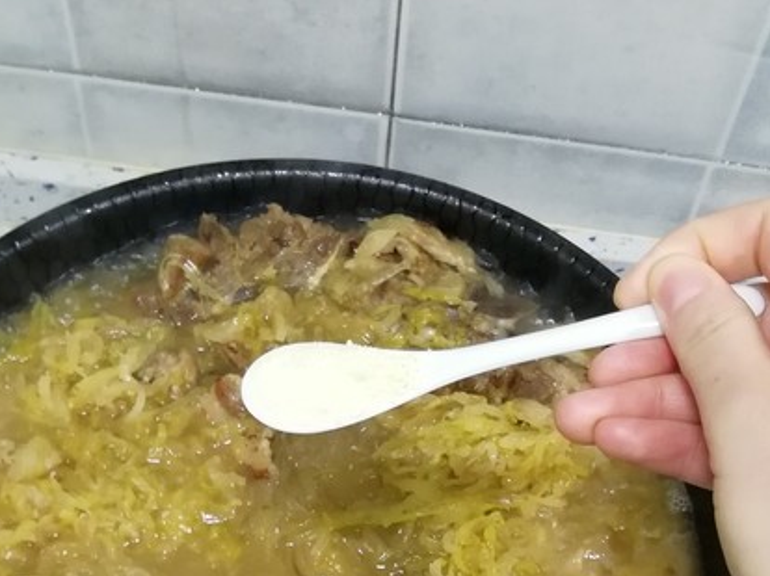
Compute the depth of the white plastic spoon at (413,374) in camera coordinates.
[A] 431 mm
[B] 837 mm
[A] 431 mm
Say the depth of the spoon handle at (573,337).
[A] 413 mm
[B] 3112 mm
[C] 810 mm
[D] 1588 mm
[A] 413 mm
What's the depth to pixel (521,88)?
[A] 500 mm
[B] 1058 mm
[A] 500 mm
